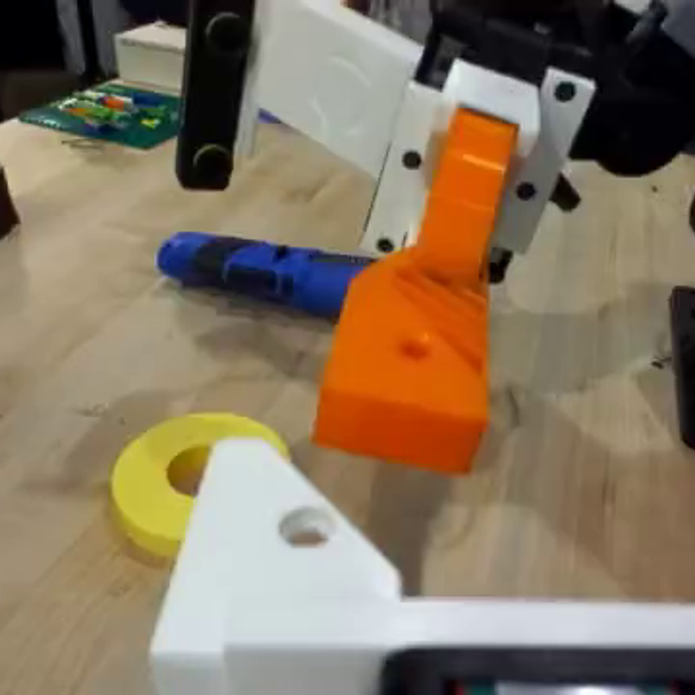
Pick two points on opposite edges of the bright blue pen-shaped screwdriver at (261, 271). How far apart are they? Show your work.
Real size ~ 4.1 cm
Edges: (258, 300), (266, 242)
Apparent size = sqrt((266 - 258)**2 + (300 - 242)**2) = 59 px
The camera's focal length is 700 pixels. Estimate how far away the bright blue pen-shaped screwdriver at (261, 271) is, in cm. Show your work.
Depth = focal length * real size / apparent size = 700 * 4.1 / 59 = 48.6 cm
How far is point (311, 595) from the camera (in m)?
0.116
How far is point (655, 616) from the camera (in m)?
0.099
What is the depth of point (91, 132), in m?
0.755
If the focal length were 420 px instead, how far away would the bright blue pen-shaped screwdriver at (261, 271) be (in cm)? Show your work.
Depth = focal length * real size / apparent size = 420 * 4.1 / 59 = 29.2 cm
